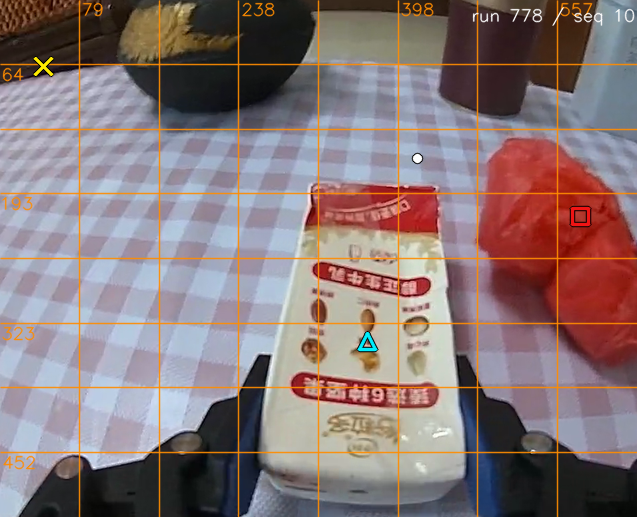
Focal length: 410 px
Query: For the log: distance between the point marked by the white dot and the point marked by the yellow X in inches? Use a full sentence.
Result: As the crow flies, the point marked by the white dot to the point marked by the yellow X is 76.3 inches.
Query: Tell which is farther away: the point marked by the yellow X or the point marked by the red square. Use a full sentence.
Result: Given the point marked by the yellow X and the point marked by the red square, the farther one from the lens is the point marked by the yellow X.
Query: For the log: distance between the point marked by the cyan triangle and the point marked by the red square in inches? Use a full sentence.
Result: The point marked by the cyan triangle and the point marked by the red square sit about 3.3 inches from each other.
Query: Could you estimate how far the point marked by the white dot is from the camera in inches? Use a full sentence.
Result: The point marked by the white dot is at a depth of 9.1 inches.
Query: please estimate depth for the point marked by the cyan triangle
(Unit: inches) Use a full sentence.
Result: The point marked by the cyan triangle is at a depth of 4.3 inches.
